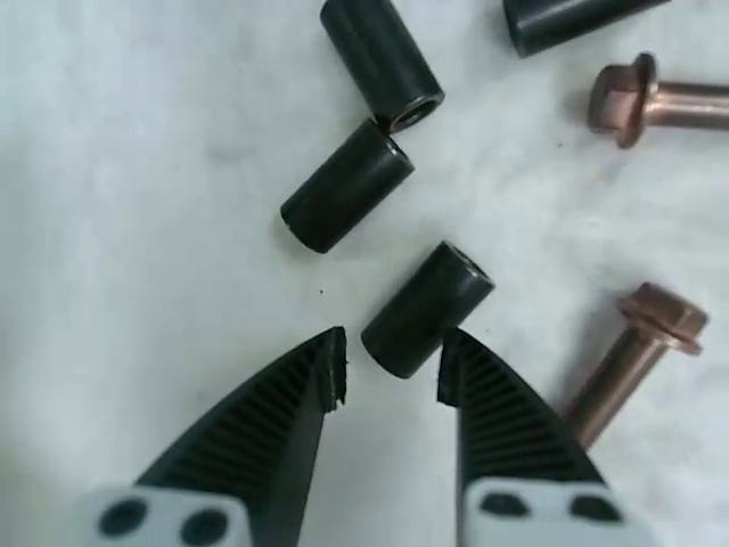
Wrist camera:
Need to know how long the black sleeve is before moving on.
The span of the black sleeve along its longest direction is 3.5 cm.

Width of the black sleeve please.
The width across the black sleeve works out to 1.6 cm.

Which is at less depth: the black sleeve or the white table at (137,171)?
Measured from the camera, the closer of the black sleeve and the white table is the black sleeve.

depth from camera for the copper bolt
The distance between the camera and the copper bolt comes out to 11.5 cm.

